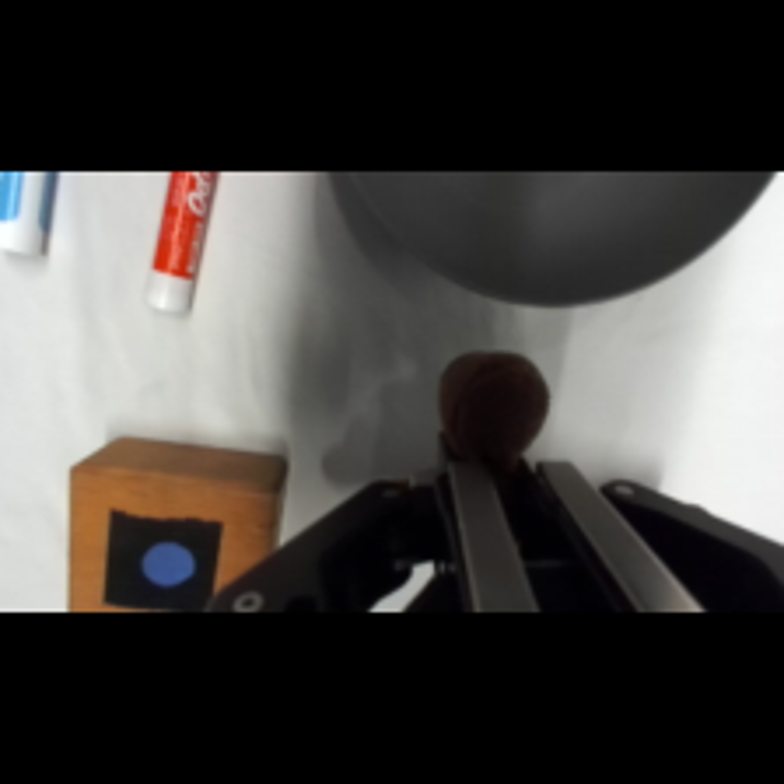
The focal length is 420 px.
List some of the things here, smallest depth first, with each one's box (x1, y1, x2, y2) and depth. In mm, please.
1. blue and white tube: [0, 172, 56, 256], 177 mm
2. red glue stick: [147, 172, 217, 312], 182 mm
3. wooden block: [70, 438, 287, 612], 194 mm
4. dark gray bowl: [354, 172, 777, 304], 199 mm

